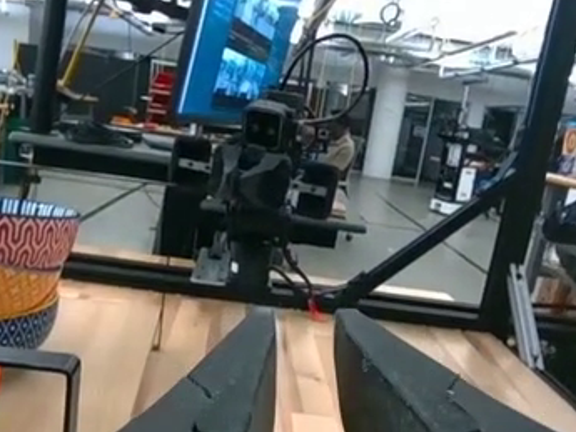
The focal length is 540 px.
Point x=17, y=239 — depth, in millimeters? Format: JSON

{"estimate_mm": 330}

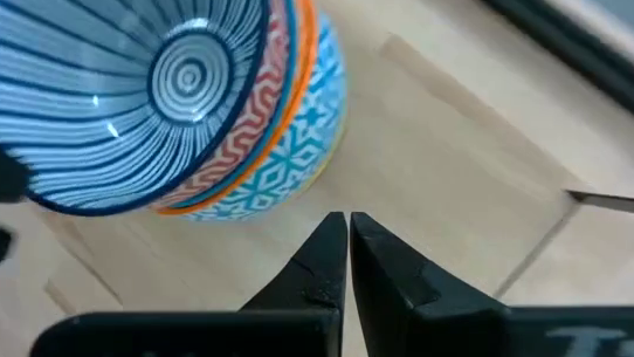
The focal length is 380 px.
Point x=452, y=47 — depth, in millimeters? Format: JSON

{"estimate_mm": 267}

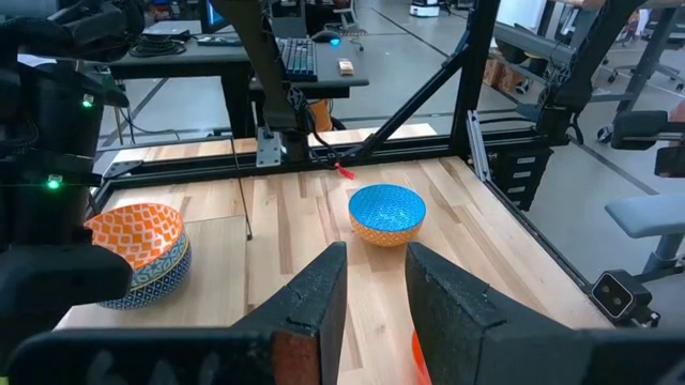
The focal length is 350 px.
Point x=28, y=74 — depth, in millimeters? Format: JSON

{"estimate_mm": 224}

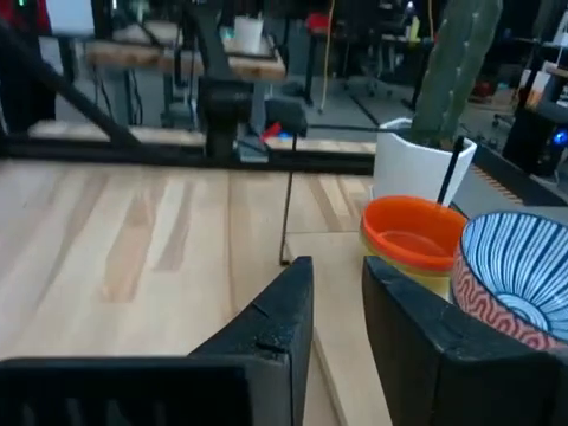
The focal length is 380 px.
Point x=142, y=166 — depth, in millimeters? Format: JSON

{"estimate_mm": 683}

